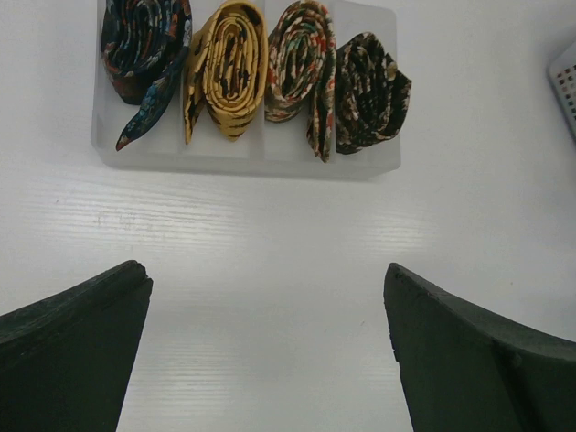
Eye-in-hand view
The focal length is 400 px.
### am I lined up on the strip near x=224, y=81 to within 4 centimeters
no

